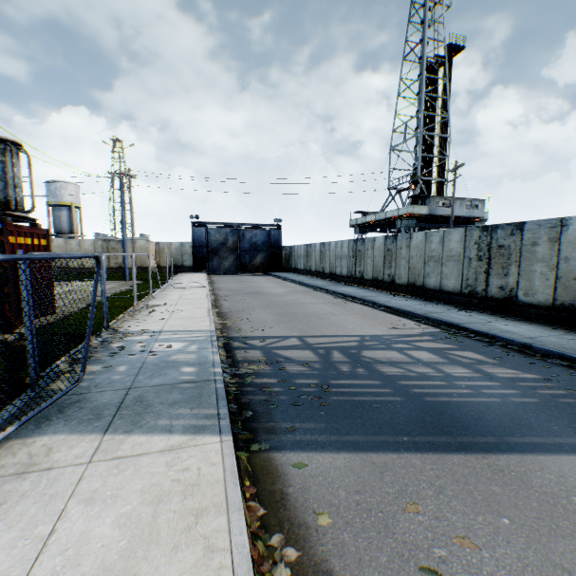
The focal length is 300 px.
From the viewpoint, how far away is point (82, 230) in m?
48.5

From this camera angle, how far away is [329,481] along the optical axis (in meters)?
3.17

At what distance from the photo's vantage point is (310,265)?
3200 centimetres

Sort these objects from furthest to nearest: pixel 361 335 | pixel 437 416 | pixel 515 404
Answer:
1. pixel 361 335
2. pixel 515 404
3. pixel 437 416

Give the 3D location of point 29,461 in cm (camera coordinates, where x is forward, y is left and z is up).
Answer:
(320, 271, -183)

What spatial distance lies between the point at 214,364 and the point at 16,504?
3.52 m

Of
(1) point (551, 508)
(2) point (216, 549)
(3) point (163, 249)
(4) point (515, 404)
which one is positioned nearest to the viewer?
(2) point (216, 549)

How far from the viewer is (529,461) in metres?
3.47

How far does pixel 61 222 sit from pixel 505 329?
55.0m

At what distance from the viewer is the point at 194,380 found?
17.4 ft

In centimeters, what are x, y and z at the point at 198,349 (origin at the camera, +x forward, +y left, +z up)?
(700, 205, -143)

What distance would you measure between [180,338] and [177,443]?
473 cm

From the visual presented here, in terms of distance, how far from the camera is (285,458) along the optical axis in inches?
139

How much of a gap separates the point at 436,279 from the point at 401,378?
404 inches

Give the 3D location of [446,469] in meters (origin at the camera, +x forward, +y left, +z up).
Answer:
(3.35, -1.78, -2.04)

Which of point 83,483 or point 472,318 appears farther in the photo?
point 472,318

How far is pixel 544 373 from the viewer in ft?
20.2

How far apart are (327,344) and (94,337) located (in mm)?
5783

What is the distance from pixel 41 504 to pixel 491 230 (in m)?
14.2

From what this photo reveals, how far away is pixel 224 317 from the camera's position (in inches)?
457

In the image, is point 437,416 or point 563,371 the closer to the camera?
point 437,416

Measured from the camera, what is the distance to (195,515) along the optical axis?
8.29ft

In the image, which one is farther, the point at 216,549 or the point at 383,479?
the point at 383,479
